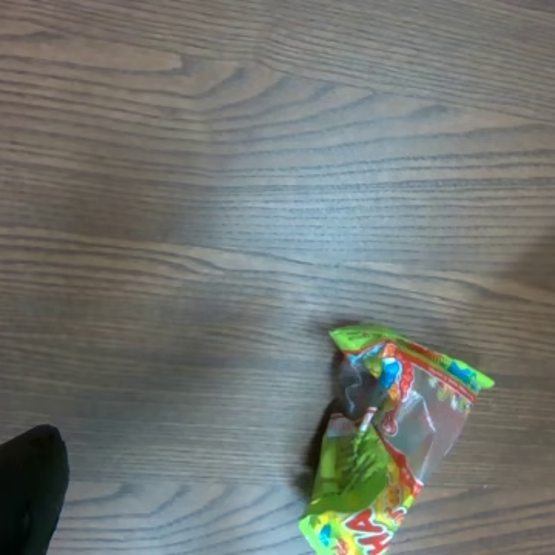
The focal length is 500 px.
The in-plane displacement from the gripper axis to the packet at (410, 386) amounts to 0.054 metres to the right and 0.119 metres down.
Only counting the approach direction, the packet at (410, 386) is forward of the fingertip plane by 0.173 metres.
